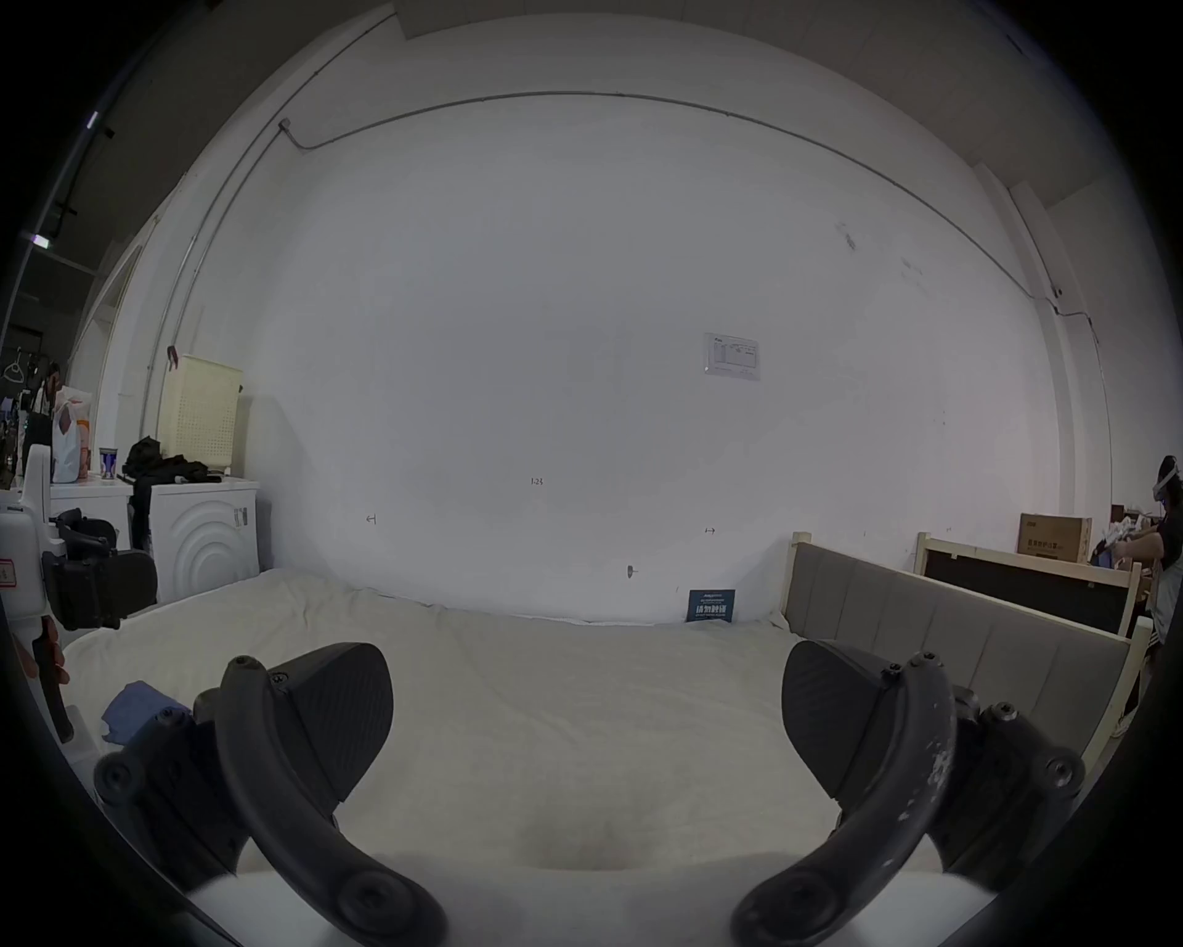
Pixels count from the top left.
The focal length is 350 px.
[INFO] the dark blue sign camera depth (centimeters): 117
